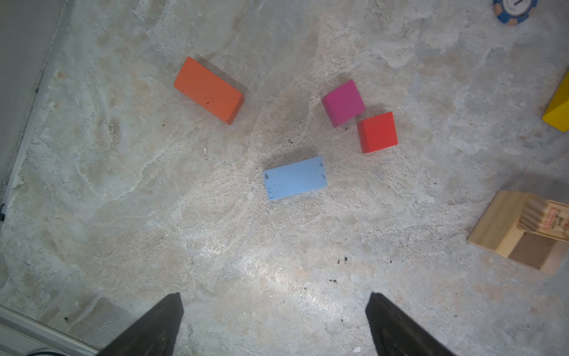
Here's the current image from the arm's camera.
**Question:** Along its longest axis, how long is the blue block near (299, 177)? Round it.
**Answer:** I make the blue block near (299, 177) about 6 cm.

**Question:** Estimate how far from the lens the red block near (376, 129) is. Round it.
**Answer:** Estimated at 19 cm.

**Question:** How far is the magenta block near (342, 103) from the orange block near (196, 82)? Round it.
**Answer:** About 14 cm, straight-line.

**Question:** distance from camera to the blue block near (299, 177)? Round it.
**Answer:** Depth: 20 cm.

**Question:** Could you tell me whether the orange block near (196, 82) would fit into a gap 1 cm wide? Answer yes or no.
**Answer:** no

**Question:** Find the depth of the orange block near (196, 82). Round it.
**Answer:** That's 19 cm.

